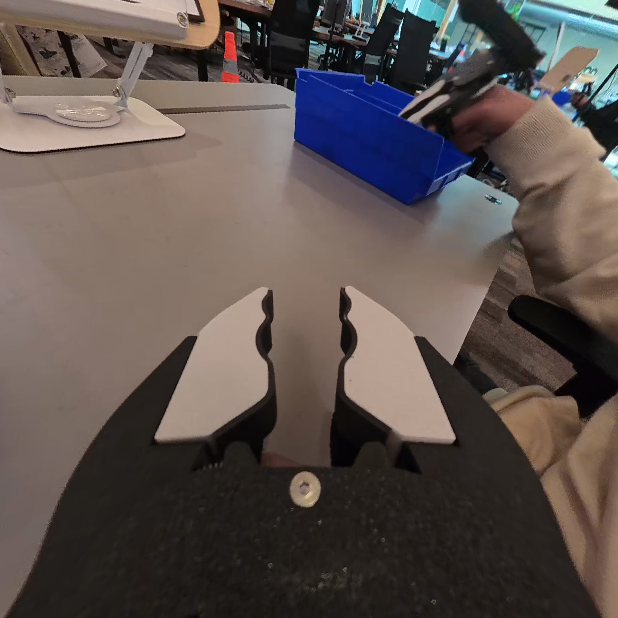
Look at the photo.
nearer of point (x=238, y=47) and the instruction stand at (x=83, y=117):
The instruction stand at (x=83, y=117).
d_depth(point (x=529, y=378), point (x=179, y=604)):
1.20 m.
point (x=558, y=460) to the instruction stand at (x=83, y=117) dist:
0.71 m.
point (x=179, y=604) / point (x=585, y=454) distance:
0.36 m.
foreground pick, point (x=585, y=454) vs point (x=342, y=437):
Point (x=342, y=437).
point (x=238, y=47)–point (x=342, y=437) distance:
5.75 m.
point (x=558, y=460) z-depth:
0.27 m.
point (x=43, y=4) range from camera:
0.22 m.
